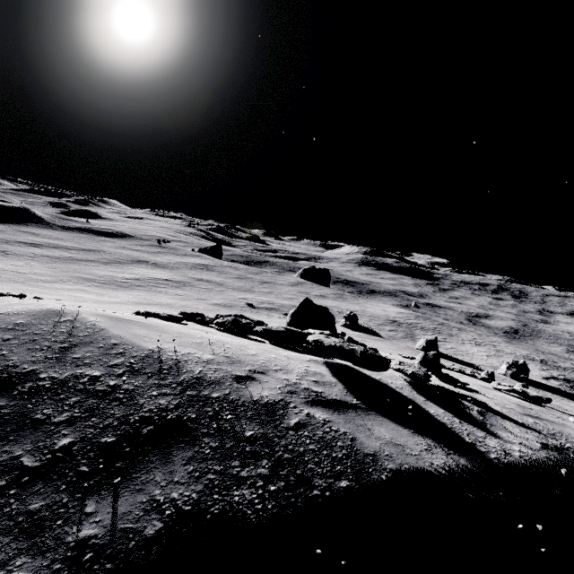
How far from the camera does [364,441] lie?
3.35 meters

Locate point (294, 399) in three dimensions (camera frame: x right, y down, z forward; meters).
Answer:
(0.10, 1.55, 3.95)

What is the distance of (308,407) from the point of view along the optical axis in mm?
3812

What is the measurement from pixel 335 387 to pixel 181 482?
2.91 meters

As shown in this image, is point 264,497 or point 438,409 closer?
point 264,497

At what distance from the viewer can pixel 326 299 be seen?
68.2 m

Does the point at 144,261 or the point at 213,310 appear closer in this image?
the point at 213,310

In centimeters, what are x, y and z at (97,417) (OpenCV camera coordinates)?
(-203, 140, 308)

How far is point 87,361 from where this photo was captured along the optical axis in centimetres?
387

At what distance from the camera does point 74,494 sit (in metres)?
2.35

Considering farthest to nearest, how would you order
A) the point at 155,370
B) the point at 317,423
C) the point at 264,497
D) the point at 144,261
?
the point at 144,261 > the point at 155,370 > the point at 317,423 > the point at 264,497

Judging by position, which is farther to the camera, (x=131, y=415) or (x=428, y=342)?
(x=428, y=342)

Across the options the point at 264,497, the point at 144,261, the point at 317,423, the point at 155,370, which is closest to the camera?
the point at 264,497

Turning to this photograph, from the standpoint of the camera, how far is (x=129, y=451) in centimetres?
277

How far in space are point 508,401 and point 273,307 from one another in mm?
41847

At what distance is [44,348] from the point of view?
3.99 meters

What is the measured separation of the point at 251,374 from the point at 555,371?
2020 inches

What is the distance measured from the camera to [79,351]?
13.3 feet

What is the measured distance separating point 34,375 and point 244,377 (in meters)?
2.57

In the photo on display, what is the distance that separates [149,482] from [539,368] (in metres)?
51.4

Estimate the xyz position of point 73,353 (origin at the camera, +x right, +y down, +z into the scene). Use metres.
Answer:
(-2.96, 0.93, 3.98)

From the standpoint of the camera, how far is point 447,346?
41.5m

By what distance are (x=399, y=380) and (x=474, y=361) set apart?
36.1m
